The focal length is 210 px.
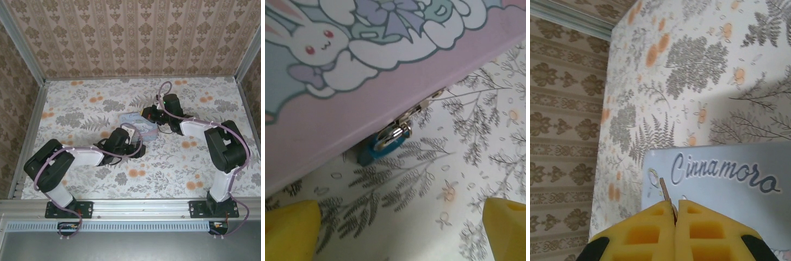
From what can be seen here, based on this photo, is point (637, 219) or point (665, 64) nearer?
point (637, 219)

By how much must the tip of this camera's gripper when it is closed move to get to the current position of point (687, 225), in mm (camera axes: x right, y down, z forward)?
(3, -5, -24)

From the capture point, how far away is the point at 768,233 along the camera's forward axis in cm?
8.9

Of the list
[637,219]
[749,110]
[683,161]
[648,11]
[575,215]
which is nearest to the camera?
[637,219]

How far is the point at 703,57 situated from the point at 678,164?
15.9 cm

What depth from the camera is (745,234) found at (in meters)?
0.062

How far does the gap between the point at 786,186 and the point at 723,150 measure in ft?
0.124

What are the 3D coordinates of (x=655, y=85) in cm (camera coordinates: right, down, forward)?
(-0.8, -7.5, 35.8)

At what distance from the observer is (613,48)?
23.15 inches

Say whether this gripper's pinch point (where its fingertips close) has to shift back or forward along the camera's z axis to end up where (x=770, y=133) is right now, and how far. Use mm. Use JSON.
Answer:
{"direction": "forward", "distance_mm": 79}

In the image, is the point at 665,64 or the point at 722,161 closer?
the point at 722,161

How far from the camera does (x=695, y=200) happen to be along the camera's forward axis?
0.432ft

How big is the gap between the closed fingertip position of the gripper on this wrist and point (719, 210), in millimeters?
34

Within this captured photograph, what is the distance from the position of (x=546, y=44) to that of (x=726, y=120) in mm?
616

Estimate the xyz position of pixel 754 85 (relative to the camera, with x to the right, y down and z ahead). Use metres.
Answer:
(0.086, -0.042, 0.191)

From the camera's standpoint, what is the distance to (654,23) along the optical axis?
0.386 metres

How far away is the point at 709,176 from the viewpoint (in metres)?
0.123

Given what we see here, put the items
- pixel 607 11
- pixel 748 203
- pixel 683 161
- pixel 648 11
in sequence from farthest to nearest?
pixel 607 11, pixel 648 11, pixel 683 161, pixel 748 203

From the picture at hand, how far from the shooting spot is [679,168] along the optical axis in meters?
0.149

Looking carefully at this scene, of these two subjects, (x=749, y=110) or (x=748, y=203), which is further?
(x=749, y=110)

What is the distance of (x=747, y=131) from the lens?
0.631ft

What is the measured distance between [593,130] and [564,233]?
0.323 meters

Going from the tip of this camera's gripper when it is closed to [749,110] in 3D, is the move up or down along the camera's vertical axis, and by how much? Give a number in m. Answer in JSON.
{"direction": "up", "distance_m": 0.054}

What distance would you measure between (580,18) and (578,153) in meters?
0.407

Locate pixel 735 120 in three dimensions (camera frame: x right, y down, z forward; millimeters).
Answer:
(74, -10, 206)

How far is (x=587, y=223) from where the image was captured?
69.1cm

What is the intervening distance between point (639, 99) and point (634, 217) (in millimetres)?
342
